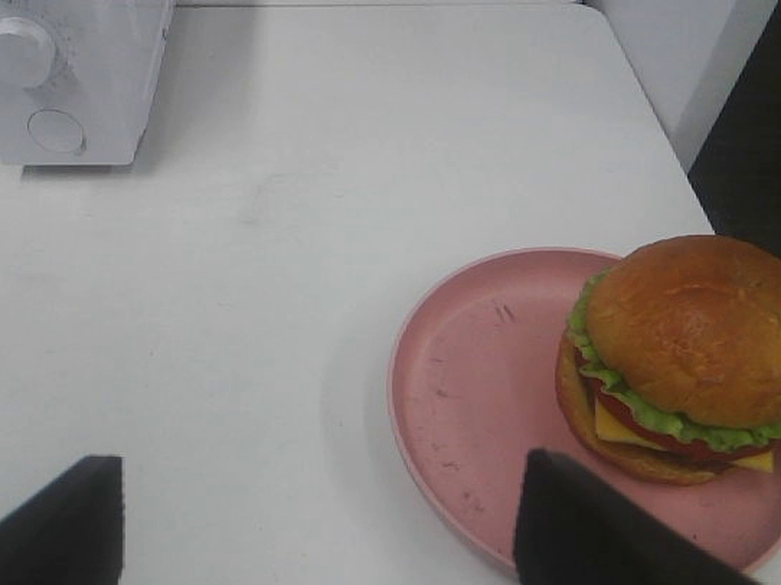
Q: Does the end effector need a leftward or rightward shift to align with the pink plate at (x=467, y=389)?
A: Right.
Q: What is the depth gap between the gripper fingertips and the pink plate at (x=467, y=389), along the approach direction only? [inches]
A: 10.3 in.
